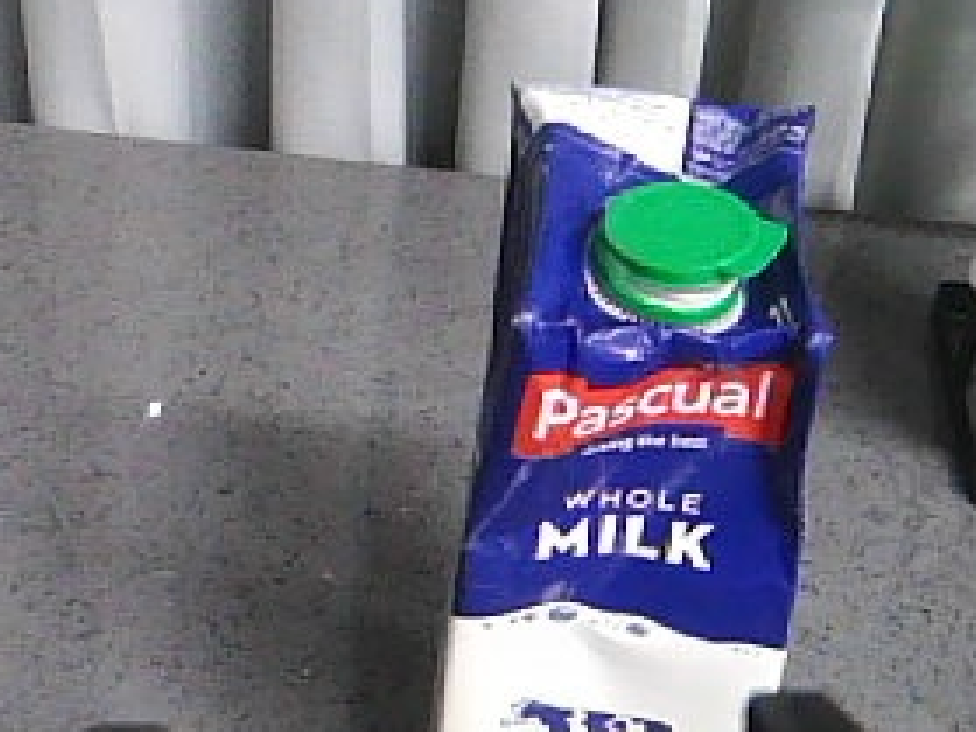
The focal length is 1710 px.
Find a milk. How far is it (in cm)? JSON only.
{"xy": [631, 569], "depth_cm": 35.8}
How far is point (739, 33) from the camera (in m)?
0.74
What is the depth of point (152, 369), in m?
0.61
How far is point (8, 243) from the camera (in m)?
0.68
